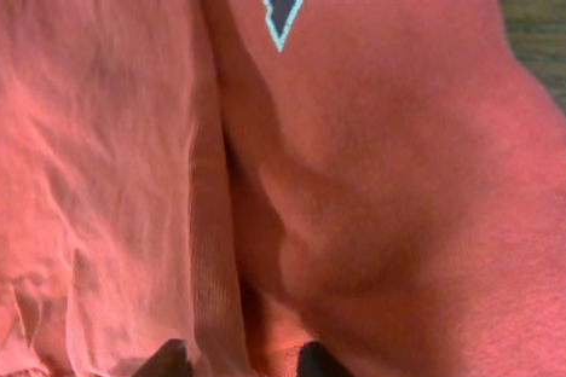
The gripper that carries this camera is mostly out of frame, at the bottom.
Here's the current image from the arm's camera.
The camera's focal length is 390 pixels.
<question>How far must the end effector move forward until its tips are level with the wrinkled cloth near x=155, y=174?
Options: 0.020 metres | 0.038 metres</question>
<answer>0.038 metres</answer>
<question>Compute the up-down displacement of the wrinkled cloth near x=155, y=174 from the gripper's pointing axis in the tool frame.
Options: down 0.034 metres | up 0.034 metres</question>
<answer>up 0.034 metres</answer>
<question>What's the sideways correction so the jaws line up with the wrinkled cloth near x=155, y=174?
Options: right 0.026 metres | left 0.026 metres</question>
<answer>left 0.026 metres</answer>
